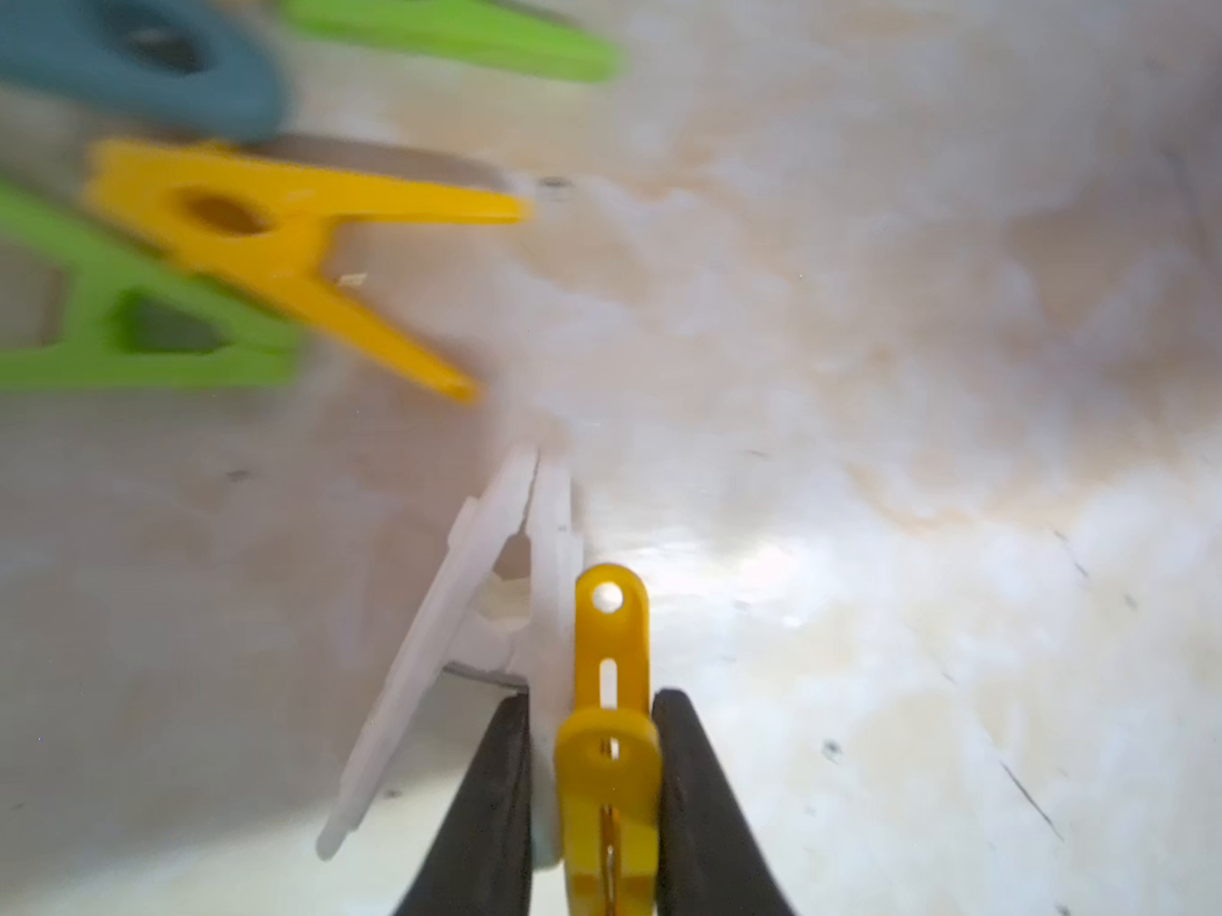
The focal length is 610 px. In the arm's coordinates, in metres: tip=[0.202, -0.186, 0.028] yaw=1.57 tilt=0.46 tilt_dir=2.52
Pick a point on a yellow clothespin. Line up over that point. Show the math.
Yellow clothespin: pixel (605, 749)
Spot straight below the gripper: (581, 738)
Error right in the image: about -0.003 m
Error up in the image: about 0.012 m
Image right, in the arm's axes = (cos(yaw), sin(yaw)) = (cos(1.57), sin(1.57)) = (0.001, 1.000)
Image up, in the arm's axes = (-sin(yaw), cos(yaw)) = (-1.000, 0.001)
Move = error right * image right + error up * image up = -0.003 * (0.001, 1.000) + 0.012 * (-1.000, 0.001) = (-0.012, -0.003) m
Target = tip + move = (0.202, -0.186) + (-0.012, -0.003) = (0.190, -0.189) m
Length of the move = sqrt((-0.012)^2 + (-0.003)^2) = 0.012 m
Lined up before moving (within 0.02 m)? 0.012 < 0.02, so yes
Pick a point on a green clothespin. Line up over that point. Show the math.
Green clothespin: pixel (102, 356)
Spot straight below the gripper: (581, 738)
Error right in the image: about -0.063 m
Error up in the image: about 0.056 m
Image right, in the arm's axes = (cos(yaw), sin(yaw)) = (cos(1.57), sin(1.57)) = (0.001, 1.000)
Image up, in the arm's axes = (-sin(yaw), cos(yaw)) = (-1.000, 0.001)
Move = error right * image right + error up * image up = -0.063 * (0.001, 1.000) + 0.056 * (-1.000, 0.001) = (-0.056, -0.063) m
Target = tip + move = (0.202, -0.186) + (-0.056, -0.063) = (0.146, -0.249) m
Length of the move = sqrt((-0.056)^2 + (-0.063)^2) = 0.084 m
Lined up before moving (within 0.02 m)? 0.084 >= 0.02, so no
